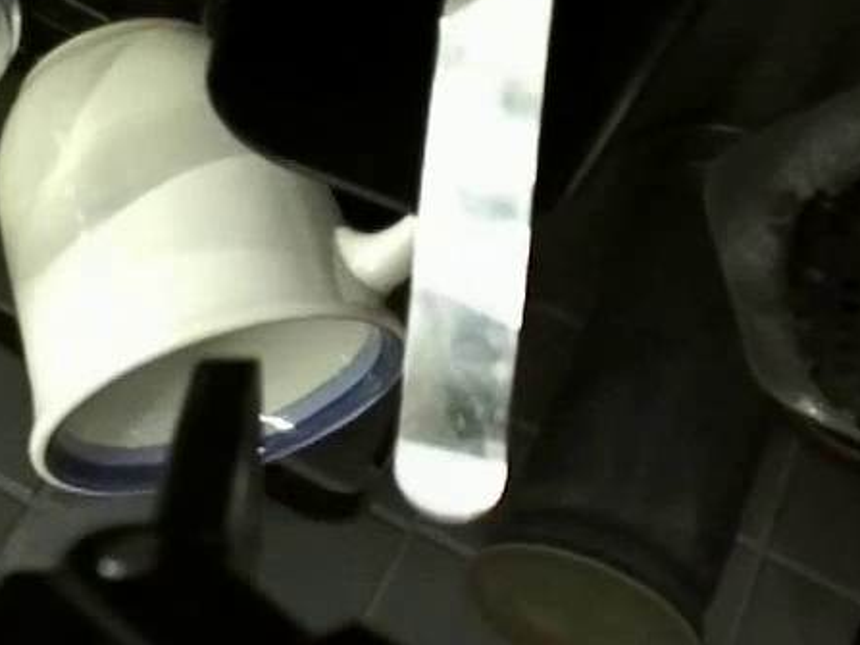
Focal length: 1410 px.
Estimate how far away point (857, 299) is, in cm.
21.9
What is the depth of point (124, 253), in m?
0.308
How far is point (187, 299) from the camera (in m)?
0.300
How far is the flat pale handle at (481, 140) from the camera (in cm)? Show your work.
Real size ≈ 1.6 cm
Opposite edges: (426, 135), (537, 146)
Size in pixels = √((537 − 426)² + (146 − 135)²) = 112 px
Depth = focal length × real size ÷ size in pixels = 1410 × 1.6 ÷ 112 = 20.1 cm
